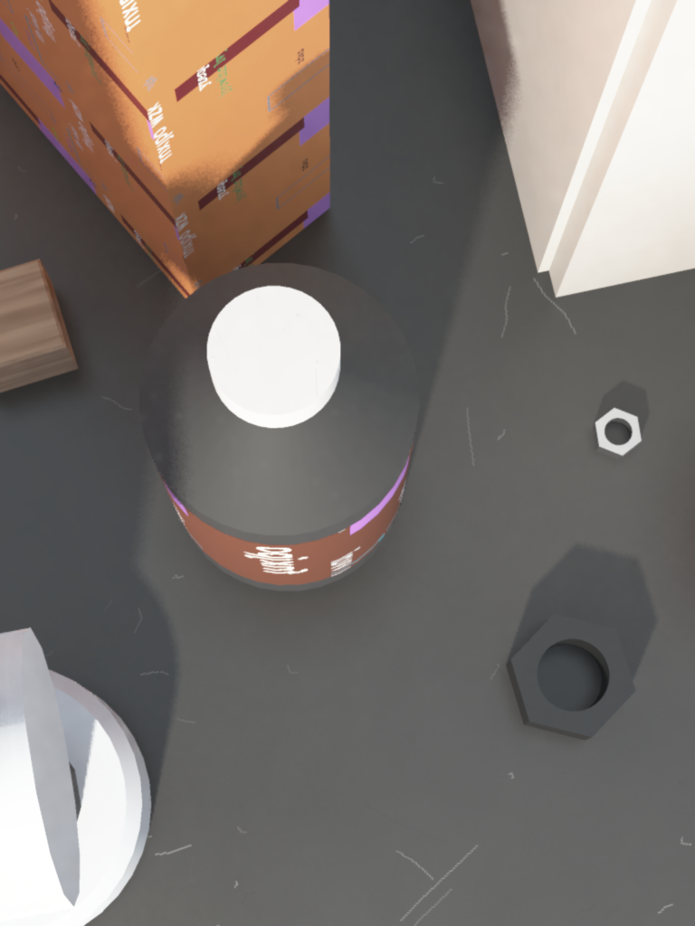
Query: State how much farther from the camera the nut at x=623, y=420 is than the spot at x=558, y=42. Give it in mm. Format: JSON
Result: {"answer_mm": 91}
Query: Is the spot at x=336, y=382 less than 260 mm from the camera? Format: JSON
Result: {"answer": false}
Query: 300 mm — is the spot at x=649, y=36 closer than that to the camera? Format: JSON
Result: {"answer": false}
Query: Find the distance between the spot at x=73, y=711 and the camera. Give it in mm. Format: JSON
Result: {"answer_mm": 535}
